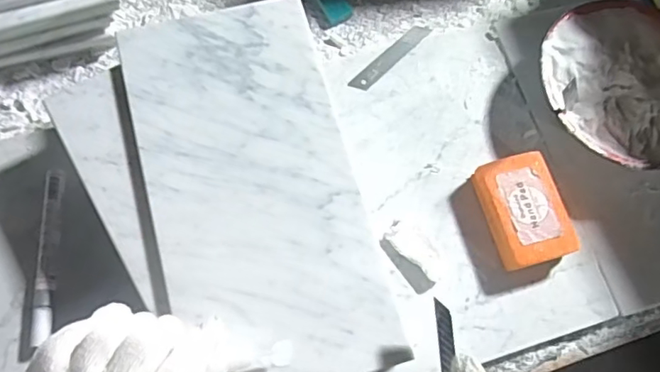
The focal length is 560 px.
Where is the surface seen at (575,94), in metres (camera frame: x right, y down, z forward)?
(0.223, -0.083, 0.504)

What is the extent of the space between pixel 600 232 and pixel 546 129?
10.7 centimetres

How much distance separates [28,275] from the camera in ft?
1.477

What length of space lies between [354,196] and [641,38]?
0.322 m

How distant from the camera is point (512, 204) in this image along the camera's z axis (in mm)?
473

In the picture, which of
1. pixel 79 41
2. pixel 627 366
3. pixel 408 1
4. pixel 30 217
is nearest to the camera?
pixel 30 217

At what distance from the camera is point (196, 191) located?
0.409 meters

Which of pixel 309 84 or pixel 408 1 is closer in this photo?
pixel 309 84

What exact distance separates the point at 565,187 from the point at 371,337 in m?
0.254

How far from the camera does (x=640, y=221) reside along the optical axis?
51.0 centimetres

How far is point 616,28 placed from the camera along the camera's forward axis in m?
0.516

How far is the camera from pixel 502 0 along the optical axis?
594mm

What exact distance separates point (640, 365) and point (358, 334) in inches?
45.05

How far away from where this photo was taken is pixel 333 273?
0.393 m

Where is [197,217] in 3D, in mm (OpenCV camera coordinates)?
(-96, 23, 401)

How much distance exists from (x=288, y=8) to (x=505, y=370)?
354 millimetres

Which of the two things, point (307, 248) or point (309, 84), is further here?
point (309, 84)

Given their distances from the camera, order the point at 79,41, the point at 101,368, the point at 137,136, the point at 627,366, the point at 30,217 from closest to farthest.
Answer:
the point at 101,368
the point at 137,136
the point at 30,217
the point at 79,41
the point at 627,366

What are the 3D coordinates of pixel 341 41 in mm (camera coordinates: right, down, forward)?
(11, -146, 560)

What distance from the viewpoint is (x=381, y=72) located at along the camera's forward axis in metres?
0.540

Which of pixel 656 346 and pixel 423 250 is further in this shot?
pixel 656 346

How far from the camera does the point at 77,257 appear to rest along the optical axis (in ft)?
1.475

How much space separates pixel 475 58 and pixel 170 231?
1.125ft
